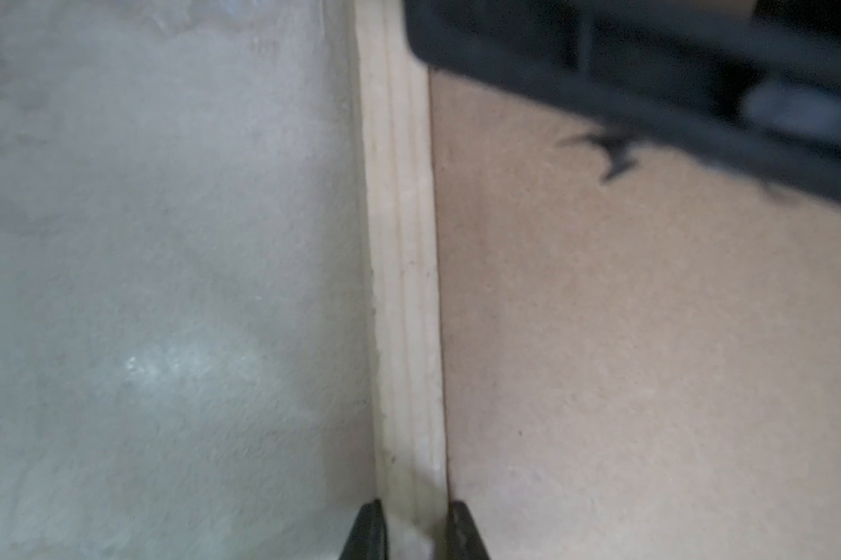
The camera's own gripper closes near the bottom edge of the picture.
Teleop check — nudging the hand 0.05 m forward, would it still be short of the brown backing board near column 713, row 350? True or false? false
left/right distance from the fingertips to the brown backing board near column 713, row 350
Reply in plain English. Measured sideways from the fingers, the position of the brown backing board near column 713, row 350 is 0.085 m right.
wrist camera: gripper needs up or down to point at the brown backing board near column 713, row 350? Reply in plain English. The gripper, to aim squarely at the brown backing board near column 713, row 350, must move in the image up.
